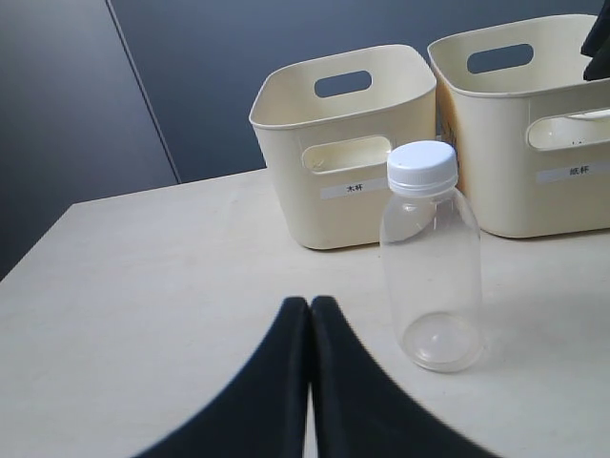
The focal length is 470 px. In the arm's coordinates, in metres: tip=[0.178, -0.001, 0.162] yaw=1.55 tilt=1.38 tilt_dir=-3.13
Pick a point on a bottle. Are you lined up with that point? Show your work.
Bottle: at (430, 258)
Going straight down, the gripper lands: below the picture
Error right in the picture: about 0.062 m
Error up in the picture: about 0.154 m
Picture right, in the arm's axes = (cos(yaw), sin(yaw)) = (cos(1.55), sin(1.55)) = (0.021, 1.000)
Picture up, in the arm's axes = (-sin(yaw), cos(yaw)) = (-1.000, 0.021)
Move = error right * picture right + error up * picture up = 0.062 * (0.021, 1.000) + 0.154 * (-1.000, 0.021) = (-0.153, 0.065) m
Goal = tip + move = (0.178, -0.001) + (-0.153, 0.065) = (0.025, 0.064) m
Distance to move = sqrt((-0.153)^2 + 0.065^2) = 0.166 m
Lined up (within 0.02 m)? 0.166 >= 0.02, so no
